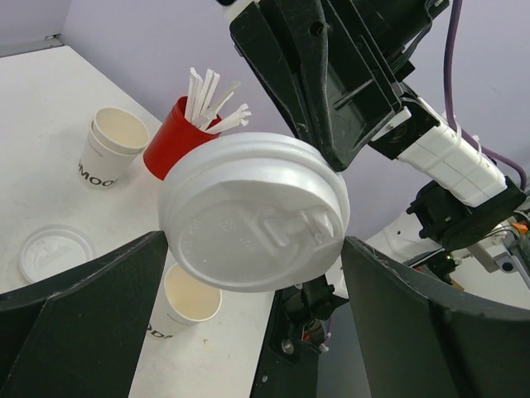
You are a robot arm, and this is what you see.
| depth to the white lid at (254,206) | 12.7 cm. |
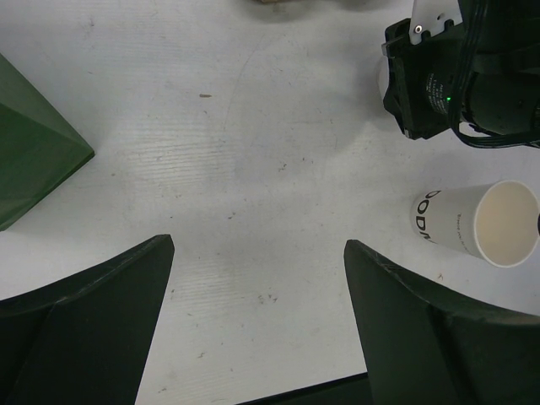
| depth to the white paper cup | 35.8 cm. |
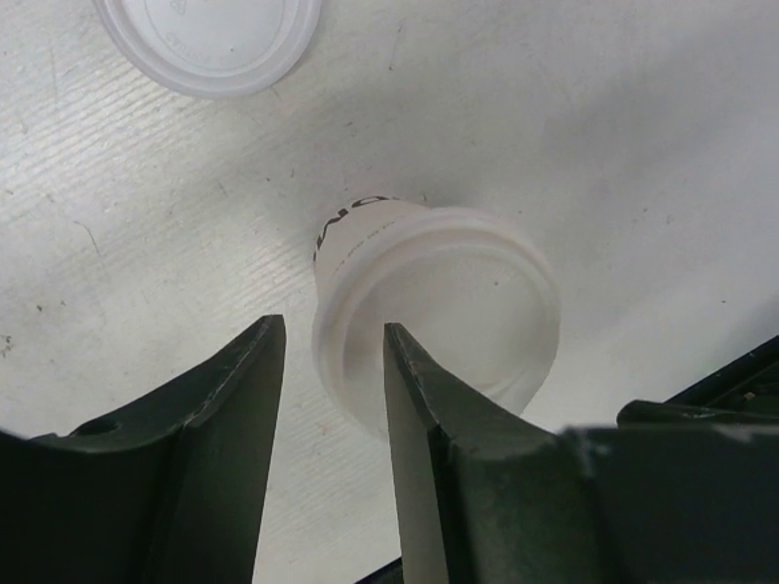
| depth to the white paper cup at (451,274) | 16.6 cm. |
